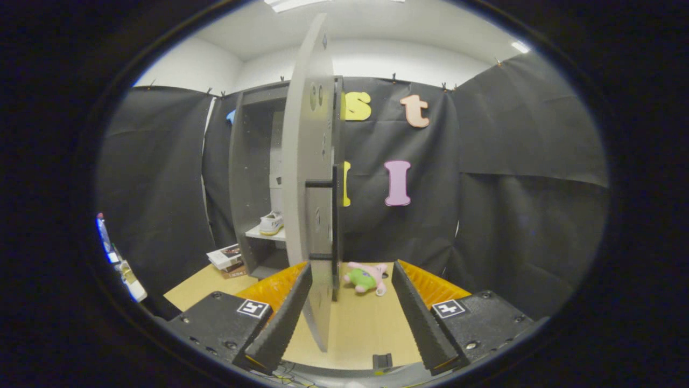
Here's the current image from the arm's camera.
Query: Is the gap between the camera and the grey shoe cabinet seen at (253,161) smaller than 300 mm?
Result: no
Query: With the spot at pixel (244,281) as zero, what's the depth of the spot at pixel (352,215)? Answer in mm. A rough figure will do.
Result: 425 mm
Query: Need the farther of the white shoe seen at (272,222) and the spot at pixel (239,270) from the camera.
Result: the spot at pixel (239,270)
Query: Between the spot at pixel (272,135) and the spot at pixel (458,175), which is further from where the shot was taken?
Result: the spot at pixel (458,175)
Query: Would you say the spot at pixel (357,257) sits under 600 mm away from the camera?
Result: no
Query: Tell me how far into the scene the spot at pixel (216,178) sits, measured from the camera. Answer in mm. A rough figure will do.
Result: 1000 mm
